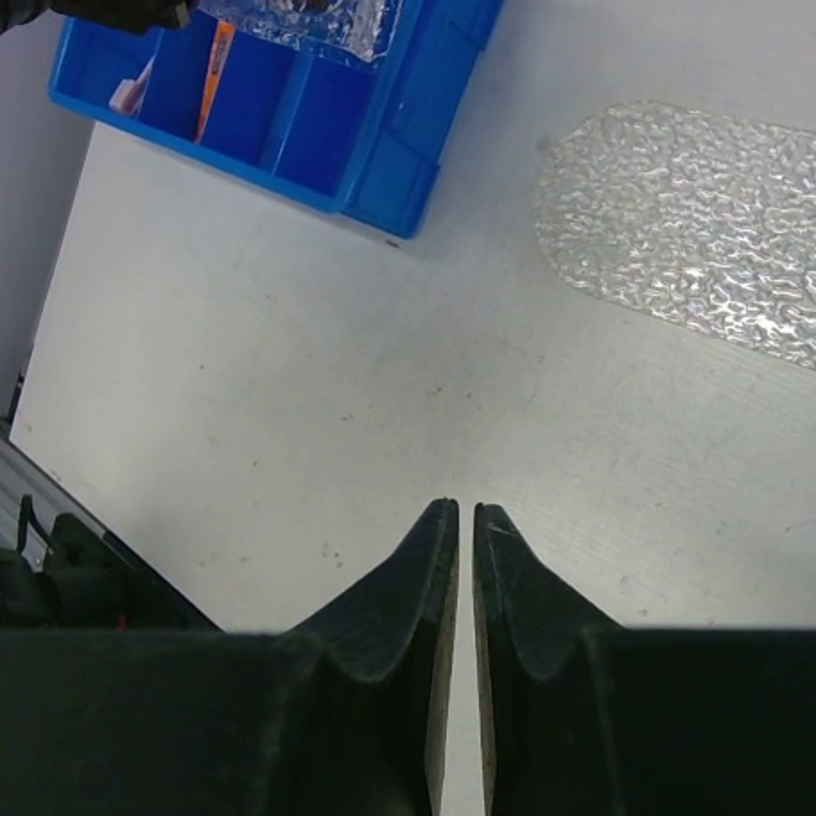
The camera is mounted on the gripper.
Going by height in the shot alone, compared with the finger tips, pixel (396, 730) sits lower.
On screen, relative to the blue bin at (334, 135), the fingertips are lower.
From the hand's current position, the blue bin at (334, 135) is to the left.
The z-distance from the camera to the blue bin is 19.8 inches.
